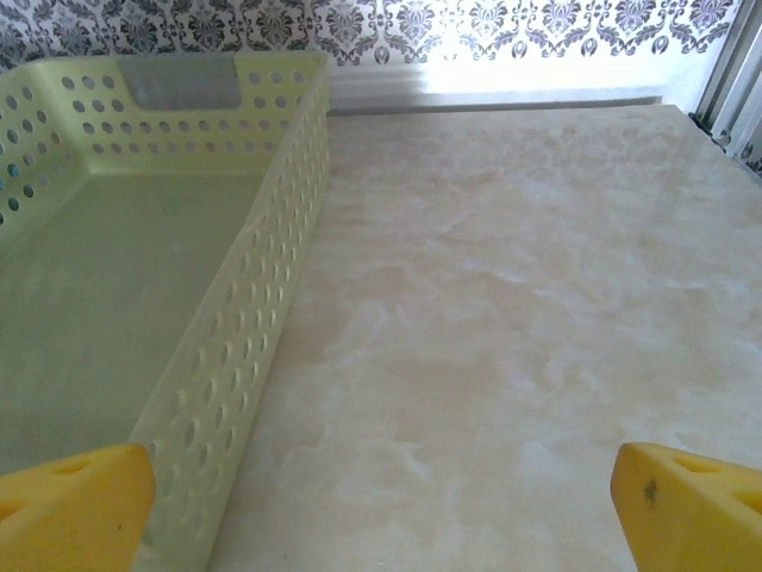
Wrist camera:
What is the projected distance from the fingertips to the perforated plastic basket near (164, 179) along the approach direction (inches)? 11.1 inches
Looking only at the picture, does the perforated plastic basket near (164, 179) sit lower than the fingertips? no
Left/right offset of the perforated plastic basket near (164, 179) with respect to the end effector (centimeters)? 16.2 centimeters to the left
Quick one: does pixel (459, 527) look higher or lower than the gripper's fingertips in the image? lower
